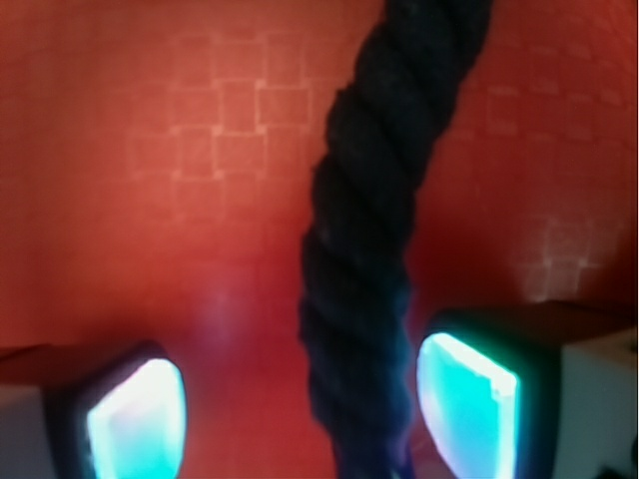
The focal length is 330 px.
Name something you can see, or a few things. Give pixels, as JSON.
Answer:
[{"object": "rope", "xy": [364, 250]}]

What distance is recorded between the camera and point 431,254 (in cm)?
6.9

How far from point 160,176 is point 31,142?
3.0 centimetres

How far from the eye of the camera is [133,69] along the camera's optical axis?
63 mm

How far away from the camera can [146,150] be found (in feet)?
0.216

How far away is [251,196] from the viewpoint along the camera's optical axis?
67 millimetres

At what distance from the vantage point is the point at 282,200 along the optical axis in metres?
0.067

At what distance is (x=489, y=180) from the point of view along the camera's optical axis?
6.5 cm

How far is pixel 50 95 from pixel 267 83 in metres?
0.046

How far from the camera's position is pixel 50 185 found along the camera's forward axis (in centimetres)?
6.8

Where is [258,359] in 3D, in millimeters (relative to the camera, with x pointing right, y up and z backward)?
(-10, -26, -74)

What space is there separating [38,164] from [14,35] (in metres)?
0.029

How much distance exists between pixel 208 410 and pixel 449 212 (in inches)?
2.79

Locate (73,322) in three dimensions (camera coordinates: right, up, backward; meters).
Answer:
(-0.054, -0.018, -0.074)

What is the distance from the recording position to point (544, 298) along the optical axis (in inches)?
2.75
